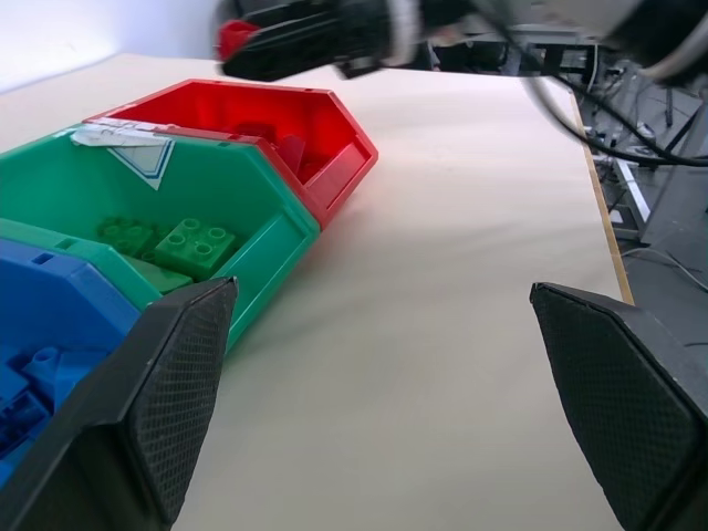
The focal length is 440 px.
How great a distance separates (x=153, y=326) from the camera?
2.79 inches

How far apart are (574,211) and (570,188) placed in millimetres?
40

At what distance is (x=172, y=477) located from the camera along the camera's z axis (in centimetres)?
6.6

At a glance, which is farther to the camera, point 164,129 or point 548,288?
point 164,129

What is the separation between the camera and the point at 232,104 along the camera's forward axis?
1.268ft

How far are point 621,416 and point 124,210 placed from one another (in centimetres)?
31.1

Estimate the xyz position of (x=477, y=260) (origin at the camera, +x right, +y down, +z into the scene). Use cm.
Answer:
(8.4, -0.4, 29.5)

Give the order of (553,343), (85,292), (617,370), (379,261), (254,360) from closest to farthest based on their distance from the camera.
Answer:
(617,370), (553,343), (85,292), (254,360), (379,261)

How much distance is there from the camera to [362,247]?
0.308m

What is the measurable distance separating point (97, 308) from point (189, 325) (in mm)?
108

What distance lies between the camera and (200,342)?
0.079 meters

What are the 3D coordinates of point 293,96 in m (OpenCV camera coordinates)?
(-0.050, -0.144, 0.367)

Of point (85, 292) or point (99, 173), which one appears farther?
point (99, 173)

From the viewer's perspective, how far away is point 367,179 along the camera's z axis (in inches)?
15.41

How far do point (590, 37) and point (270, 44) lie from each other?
20.7 centimetres

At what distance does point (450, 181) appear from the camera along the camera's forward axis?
38.5 centimetres

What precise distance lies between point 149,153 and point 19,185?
73 millimetres

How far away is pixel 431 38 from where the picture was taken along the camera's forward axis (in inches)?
10.15

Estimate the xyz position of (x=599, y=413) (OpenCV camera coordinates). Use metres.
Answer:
(0.042, 0.025, 0.074)

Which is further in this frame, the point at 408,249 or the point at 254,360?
the point at 408,249

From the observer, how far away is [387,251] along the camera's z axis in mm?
304

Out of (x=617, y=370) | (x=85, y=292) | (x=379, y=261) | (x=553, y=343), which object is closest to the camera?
(x=617, y=370)

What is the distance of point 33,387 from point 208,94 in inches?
11.34
